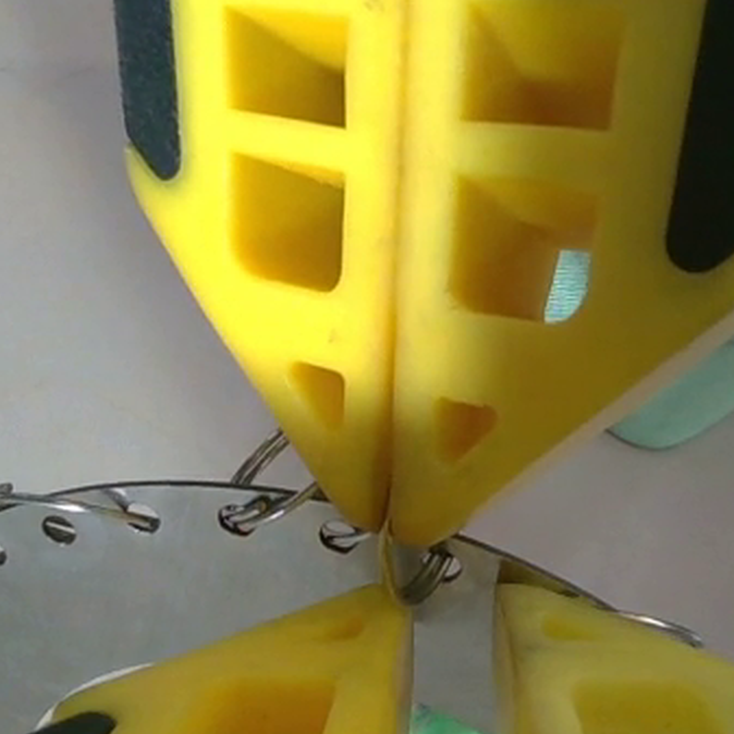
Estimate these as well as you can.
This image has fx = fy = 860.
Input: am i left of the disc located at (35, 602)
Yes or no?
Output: no
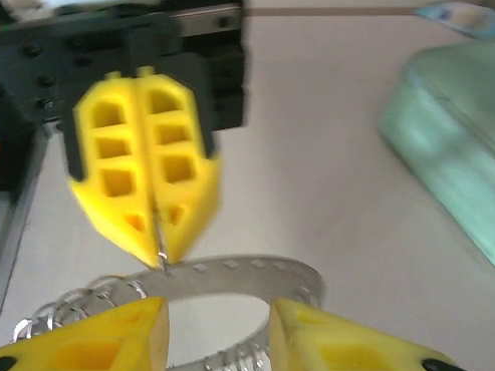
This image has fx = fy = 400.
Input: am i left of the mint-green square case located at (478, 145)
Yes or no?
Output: yes
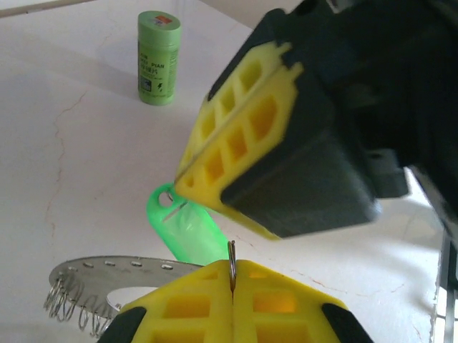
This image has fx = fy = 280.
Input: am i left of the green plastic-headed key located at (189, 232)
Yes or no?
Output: no
